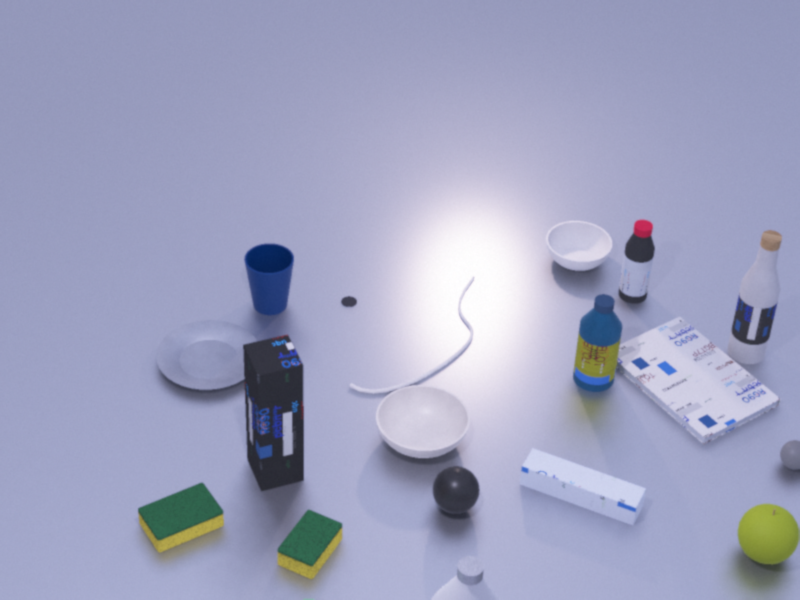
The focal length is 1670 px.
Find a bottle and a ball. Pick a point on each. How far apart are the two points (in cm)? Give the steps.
Bottle: pixel (757, 303), depth ≈ 254.8 cm
Ball: pixel (456, 490), depth ≈ 231.9 cm
Gap across the image ≈ 53.3 cm
Depth gap = 254.8 - 231.9 = 22.9 cm
Total distance = sqrt(gap across the image^2 + depth gap^2) = sqrt(53.3^2 + 22.9^2) = 58.0 cm
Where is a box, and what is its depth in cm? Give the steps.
Pixel: (274, 411)
Edges: (246, 413), (303, 411)
Apparent size = sqrt((303 - 246)^2 + (413 - 411)^2) = 57 px
True size ≈ 8.3 cm
Distance from the camera = focal length * true size / apparent size = 1670 * 8.3 / 57 = 243.2 cm
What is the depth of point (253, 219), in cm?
287.0
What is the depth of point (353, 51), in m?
3.297
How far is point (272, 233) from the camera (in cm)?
284.2
